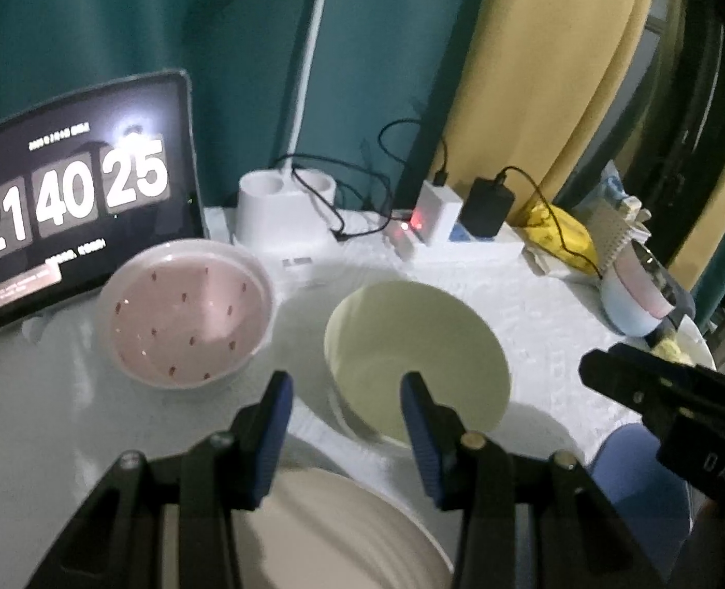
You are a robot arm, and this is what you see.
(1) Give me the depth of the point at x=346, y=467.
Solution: 182 mm
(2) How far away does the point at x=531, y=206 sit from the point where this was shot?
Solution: 422 mm
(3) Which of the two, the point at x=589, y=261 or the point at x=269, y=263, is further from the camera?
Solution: the point at x=589, y=261
